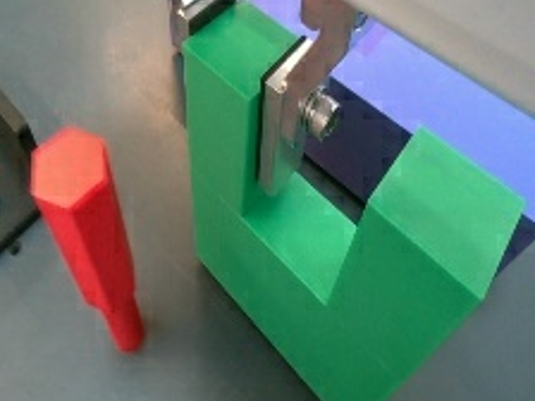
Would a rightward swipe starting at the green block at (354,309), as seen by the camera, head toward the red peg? no
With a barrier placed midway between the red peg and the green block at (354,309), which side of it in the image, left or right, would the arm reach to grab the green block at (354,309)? right
